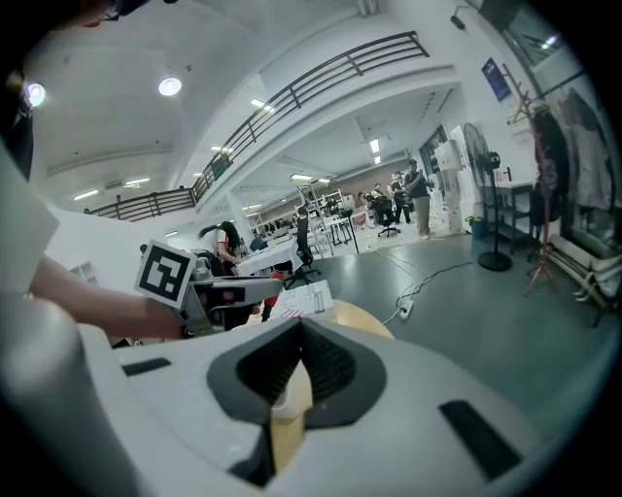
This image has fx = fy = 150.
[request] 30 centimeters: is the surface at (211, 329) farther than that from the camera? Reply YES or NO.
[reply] NO
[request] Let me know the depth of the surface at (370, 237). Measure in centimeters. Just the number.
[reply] 400.5
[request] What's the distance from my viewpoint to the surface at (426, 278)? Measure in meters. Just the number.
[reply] 1.267
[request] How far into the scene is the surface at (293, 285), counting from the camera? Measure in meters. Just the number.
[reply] 2.268
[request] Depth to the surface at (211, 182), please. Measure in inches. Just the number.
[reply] 153.4
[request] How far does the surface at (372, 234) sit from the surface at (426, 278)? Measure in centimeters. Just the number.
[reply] 313.4
